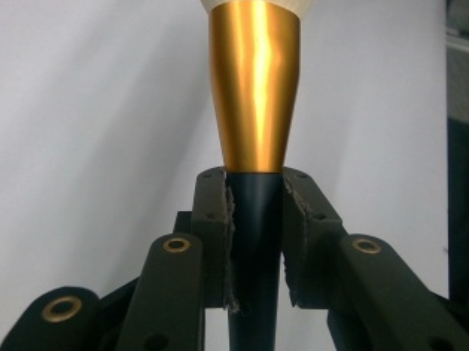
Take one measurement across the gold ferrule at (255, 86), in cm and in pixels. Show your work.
True size ≈ 2.2 cm
Edges: (212, 86), (297, 86)
Size in pixels = 297 - 212 = 85 px
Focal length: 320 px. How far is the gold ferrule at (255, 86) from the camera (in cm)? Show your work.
Distance from the camera = focal length * true size / size in pixels = 320 * 2.2 / 85 = 8.3 cm
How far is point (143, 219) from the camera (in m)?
0.189
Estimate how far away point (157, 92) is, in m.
0.228
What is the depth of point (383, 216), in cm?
19.6
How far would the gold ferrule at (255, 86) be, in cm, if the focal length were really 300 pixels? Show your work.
Distance from the camera = focal length * true size / size in pixels = 300 * 2.2 / 85 = 7.8 cm
